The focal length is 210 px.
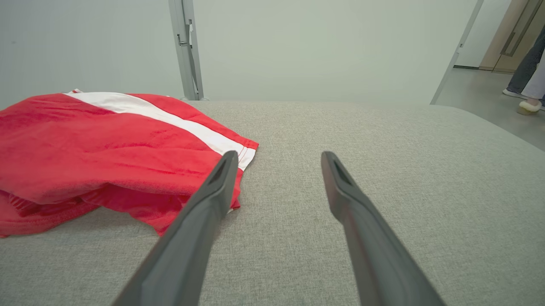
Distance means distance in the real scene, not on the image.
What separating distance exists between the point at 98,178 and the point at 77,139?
0.066 metres

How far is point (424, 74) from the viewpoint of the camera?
753 millimetres

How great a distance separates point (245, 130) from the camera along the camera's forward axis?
319mm

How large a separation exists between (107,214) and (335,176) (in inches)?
8.55

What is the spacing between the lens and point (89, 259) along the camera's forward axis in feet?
0.535

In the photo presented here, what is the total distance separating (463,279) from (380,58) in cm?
70.7

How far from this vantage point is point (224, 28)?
24.13 inches

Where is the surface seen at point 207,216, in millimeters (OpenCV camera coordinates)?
(-22, 24, 71)

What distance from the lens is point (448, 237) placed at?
0.202 m

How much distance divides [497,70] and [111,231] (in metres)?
3.610

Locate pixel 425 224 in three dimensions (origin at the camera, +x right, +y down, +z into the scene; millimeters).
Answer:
(157, 79, 210)

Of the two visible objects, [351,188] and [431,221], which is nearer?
[351,188]

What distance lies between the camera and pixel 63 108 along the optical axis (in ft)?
0.706

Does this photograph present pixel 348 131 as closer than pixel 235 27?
Yes

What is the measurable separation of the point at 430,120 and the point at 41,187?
1.878 feet

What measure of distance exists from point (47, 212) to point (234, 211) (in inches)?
6.48

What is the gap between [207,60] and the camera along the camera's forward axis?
659 millimetres

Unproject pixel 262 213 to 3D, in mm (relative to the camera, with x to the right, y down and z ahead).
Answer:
(-9, 65, 204)

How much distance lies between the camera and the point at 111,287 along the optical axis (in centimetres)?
15.2

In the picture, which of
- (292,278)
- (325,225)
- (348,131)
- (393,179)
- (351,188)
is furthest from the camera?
(348,131)

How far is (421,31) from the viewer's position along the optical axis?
0.667 m

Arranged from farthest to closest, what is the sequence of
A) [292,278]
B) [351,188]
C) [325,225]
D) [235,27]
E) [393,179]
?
[235,27], [393,179], [325,225], [292,278], [351,188]

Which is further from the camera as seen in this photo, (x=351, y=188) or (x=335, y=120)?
(x=335, y=120)
